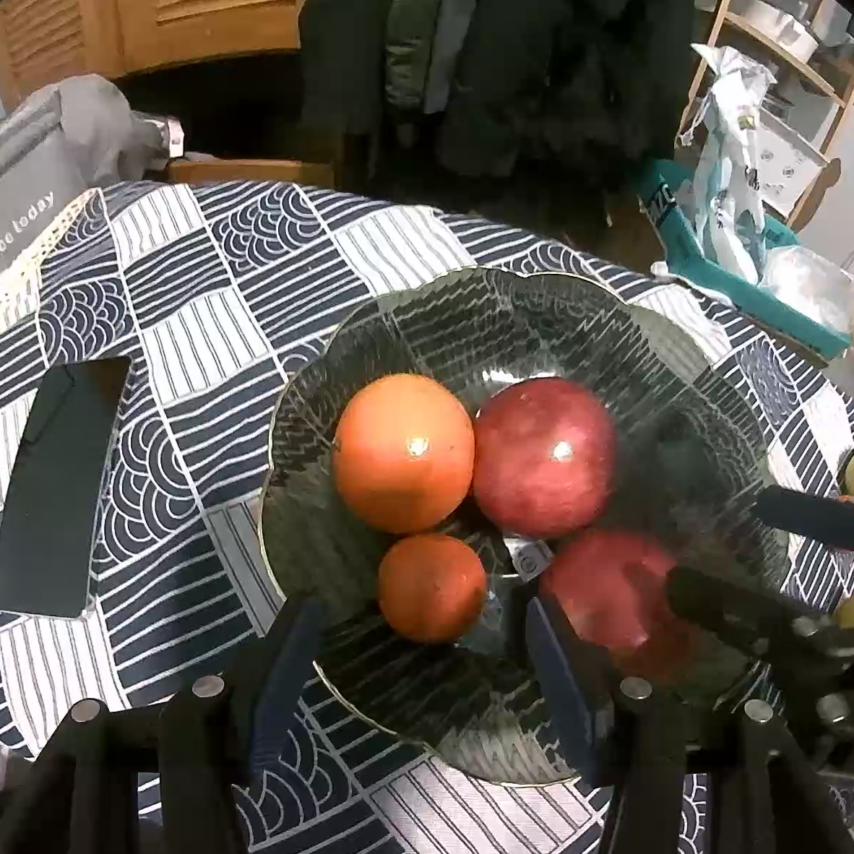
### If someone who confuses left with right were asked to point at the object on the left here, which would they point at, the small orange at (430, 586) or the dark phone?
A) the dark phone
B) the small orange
B

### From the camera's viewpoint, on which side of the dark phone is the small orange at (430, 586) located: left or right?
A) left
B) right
B

